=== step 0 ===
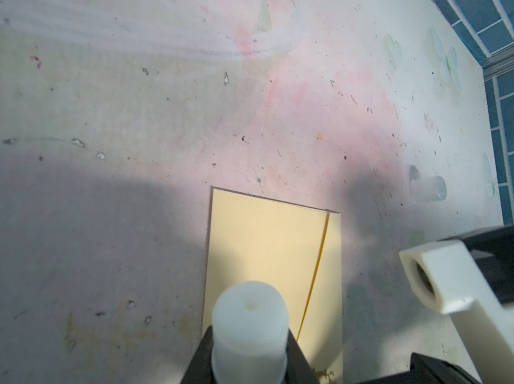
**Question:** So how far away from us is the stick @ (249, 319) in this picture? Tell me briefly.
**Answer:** I'd estimate 0.057 m.

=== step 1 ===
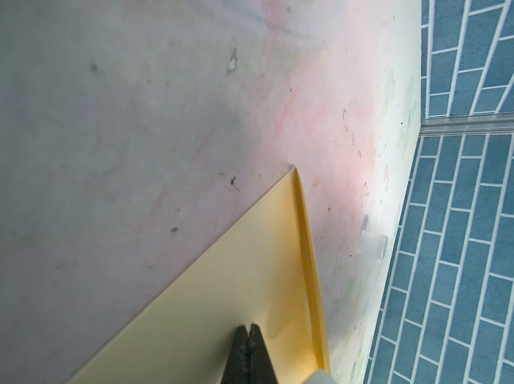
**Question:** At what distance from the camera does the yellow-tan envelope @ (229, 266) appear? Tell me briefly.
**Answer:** Maybe 0.081 m.

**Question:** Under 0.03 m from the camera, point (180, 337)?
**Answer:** No.

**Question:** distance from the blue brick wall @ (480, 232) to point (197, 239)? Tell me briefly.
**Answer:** Just about 0.699 m.

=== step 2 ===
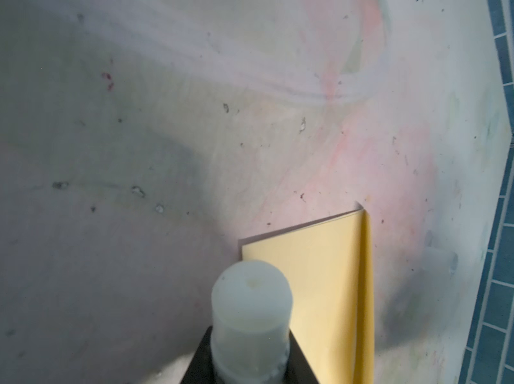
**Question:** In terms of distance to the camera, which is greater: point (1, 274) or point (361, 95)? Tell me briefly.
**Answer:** Point (361, 95) is farther.

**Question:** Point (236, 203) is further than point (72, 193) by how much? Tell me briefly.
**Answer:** Around 0.036 m deeper.

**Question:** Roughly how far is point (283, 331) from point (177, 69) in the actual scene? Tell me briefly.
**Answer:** Approximately 0.093 m.

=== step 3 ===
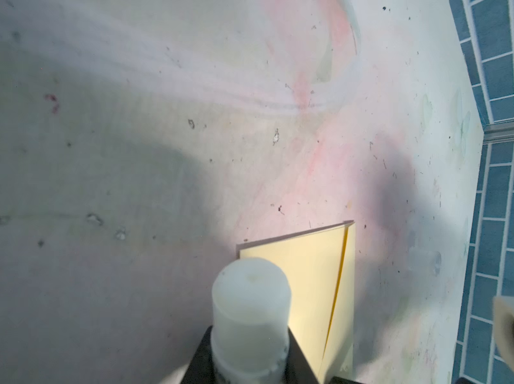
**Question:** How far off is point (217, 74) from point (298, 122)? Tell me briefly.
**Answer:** roughly 0.054 m

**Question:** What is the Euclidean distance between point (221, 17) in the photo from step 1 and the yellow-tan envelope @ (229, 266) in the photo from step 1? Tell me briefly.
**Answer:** Looks like 0.078 m.

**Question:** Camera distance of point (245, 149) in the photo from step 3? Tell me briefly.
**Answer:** Its depth is about 0.107 m.

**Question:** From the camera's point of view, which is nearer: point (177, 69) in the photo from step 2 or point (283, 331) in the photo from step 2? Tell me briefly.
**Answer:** Looks like point (283, 331) in the photo from step 2.

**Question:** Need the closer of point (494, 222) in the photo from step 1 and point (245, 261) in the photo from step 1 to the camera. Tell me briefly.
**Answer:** That's point (245, 261) in the photo from step 1.

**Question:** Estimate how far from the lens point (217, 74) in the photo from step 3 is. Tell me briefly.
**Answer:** Around 0.098 m.

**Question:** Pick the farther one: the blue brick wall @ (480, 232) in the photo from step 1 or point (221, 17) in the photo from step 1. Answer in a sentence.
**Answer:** The blue brick wall @ (480, 232) in the photo from step 1 is farther.

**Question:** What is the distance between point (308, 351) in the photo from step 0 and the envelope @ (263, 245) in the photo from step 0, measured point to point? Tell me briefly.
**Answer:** 0.074 m

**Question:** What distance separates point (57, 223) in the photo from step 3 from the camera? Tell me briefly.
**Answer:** I'd estimate 0.062 m.

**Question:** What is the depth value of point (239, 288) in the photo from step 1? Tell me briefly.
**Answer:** Maybe 0.086 m.

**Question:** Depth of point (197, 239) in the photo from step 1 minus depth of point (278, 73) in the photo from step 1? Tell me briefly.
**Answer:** My estimate is -0.026 m.

